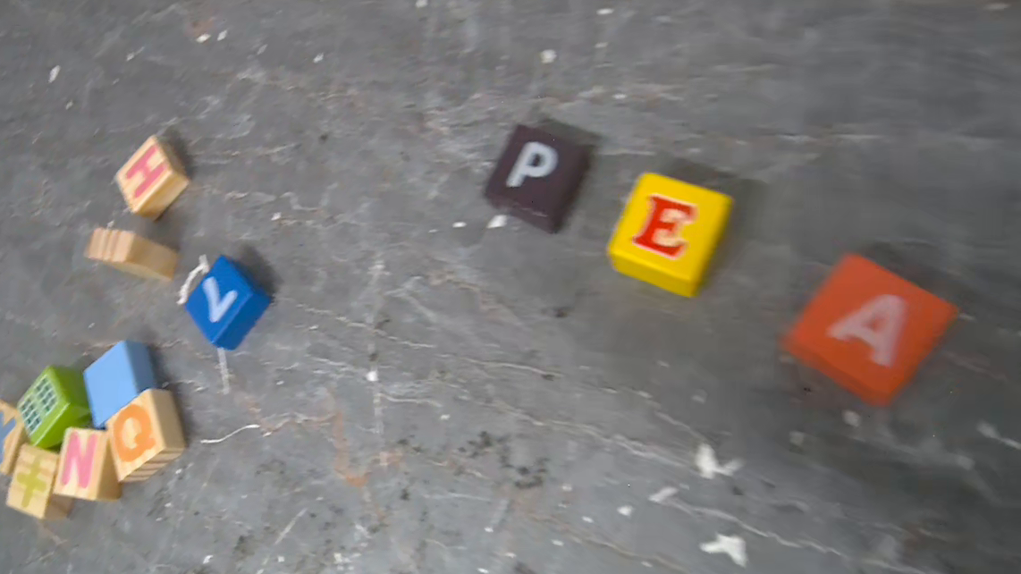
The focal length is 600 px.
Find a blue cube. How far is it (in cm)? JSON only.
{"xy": [224, 306], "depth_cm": 27.1}
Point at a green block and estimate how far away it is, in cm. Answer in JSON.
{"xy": [52, 407], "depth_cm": 29.6}
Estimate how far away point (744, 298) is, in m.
0.201
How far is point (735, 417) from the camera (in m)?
0.194
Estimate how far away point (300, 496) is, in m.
0.251
